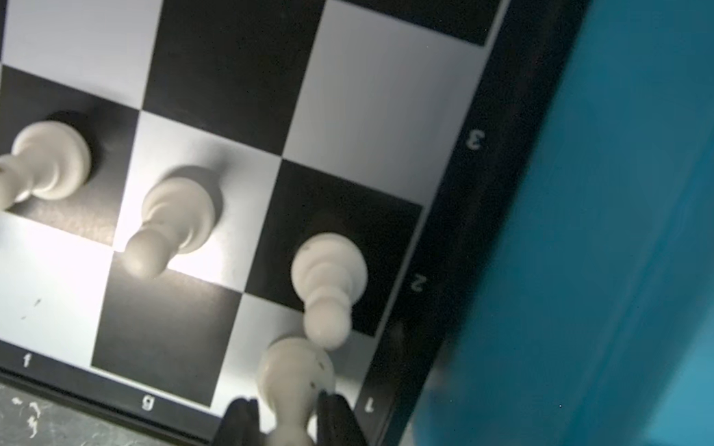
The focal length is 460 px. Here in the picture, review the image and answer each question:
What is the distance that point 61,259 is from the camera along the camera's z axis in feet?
0.330

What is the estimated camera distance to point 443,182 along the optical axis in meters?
0.099

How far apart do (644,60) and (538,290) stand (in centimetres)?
3.8

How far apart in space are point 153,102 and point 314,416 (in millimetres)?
68

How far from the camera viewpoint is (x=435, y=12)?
0.285 feet

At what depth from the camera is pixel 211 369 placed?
4.42 inches

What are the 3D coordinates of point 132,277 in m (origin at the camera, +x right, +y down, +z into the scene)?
(-0.052, 0.012, 0.103)

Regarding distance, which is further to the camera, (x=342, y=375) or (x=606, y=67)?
(x=342, y=375)

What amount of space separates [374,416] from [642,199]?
76 millimetres

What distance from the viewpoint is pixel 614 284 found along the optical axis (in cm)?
7.0

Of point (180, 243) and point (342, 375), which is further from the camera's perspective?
point (342, 375)

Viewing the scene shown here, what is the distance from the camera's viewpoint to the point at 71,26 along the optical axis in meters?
0.083

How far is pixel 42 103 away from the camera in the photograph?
88 millimetres

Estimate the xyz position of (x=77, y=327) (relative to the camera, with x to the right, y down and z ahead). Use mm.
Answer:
(-68, 24, 107)

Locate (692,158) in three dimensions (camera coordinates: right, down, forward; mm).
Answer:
(40, -8, 62)

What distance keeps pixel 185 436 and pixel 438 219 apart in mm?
81

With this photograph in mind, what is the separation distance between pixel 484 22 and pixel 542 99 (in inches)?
0.73

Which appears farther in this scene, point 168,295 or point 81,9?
point 168,295

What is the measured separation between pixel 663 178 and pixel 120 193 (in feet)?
0.316

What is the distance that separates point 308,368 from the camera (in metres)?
0.106

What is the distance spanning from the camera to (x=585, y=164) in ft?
0.269
